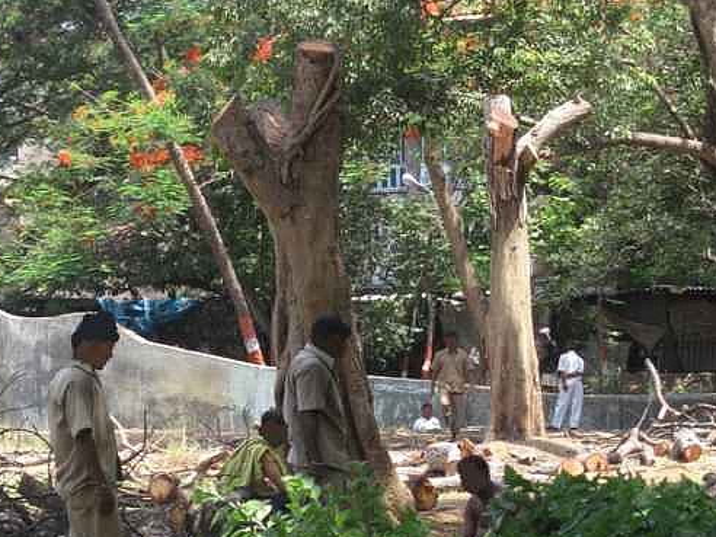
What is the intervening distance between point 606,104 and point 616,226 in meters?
5.22

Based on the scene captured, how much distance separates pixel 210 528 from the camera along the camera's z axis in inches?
319

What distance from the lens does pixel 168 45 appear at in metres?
25.5

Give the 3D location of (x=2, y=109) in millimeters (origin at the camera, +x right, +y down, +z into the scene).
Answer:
(-7133, -3180, 27153)

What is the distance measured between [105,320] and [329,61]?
3509 millimetres

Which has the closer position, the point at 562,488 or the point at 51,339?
the point at 562,488

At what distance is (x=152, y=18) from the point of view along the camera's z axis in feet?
81.8

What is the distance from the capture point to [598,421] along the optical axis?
20358 mm

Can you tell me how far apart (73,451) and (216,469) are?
7169mm

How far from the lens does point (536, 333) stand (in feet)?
86.0

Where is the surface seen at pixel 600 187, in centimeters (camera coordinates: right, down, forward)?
(446, -150, 2505)

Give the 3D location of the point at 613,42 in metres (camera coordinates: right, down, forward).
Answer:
(3.42, -3.03, 18.24)

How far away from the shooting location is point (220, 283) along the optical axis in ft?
85.7

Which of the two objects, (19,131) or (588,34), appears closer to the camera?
(588,34)

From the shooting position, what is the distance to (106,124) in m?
22.2

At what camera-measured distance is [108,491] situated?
682 centimetres

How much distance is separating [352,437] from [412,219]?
1604 centimetres

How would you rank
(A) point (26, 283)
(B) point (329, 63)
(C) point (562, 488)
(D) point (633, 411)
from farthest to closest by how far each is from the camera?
(A) point (26, 283) > (D) point (633, 411) > (B) point (329, 63) > (C) point (562, 488)

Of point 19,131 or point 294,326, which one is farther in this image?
point 19,131

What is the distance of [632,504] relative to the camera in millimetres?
4924

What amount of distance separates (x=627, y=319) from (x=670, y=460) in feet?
45.5

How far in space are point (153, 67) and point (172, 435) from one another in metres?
9.33

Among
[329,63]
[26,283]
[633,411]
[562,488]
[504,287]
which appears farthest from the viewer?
[26,283]
